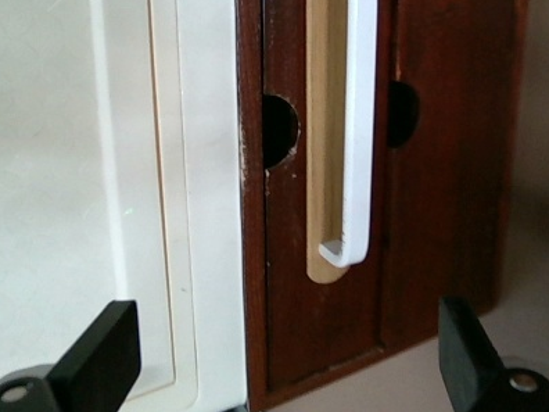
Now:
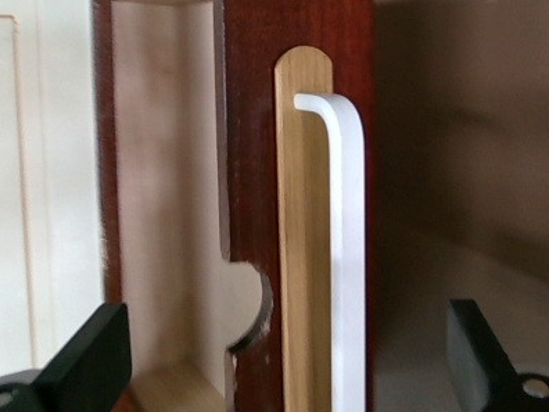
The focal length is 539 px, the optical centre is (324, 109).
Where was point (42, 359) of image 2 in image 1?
[175, 283]
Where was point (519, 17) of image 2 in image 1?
out of view
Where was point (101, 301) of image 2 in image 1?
[239, 217]
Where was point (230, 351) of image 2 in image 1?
moved
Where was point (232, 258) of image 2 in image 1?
moved
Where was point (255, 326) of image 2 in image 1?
moved
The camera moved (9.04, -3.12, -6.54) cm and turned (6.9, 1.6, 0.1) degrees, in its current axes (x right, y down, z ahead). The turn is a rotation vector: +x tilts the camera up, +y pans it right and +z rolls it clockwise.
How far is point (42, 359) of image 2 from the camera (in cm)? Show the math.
Match in image 1: (175, 283)
Lens distortion: small
With the camera's turn undone = (175, 283) rotated by (-6.9, -1.6, -0.1) degrees = (151, 360)
Shift in x = 151 − 42 = 109 px
Pixels from centre = 151 − 324 = -173 px
Depth = (focal length × move right − pixels from centre × move ahead) / shift = (539 × 9.04 − (-173) × (-6.54)) / 109 = (4872.56 − 1131.42) / 109 = 3741.14 / 109 = 34.3 cm
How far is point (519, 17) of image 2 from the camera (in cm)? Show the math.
Match in image 1: out of view, so can't triangulate
Estimated depth ≈ 30.8 cm
